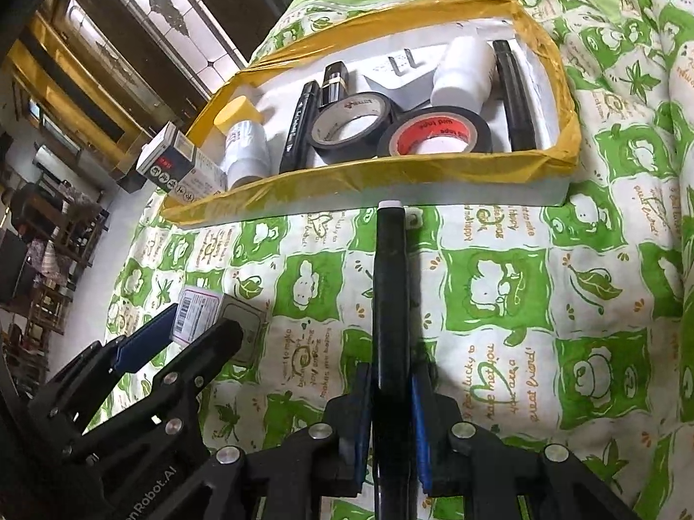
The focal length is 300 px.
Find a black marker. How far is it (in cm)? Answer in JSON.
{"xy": [391, 336], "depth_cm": 11.5}
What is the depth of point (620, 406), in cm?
9.0
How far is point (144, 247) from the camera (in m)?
0.218
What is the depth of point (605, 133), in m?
0.126
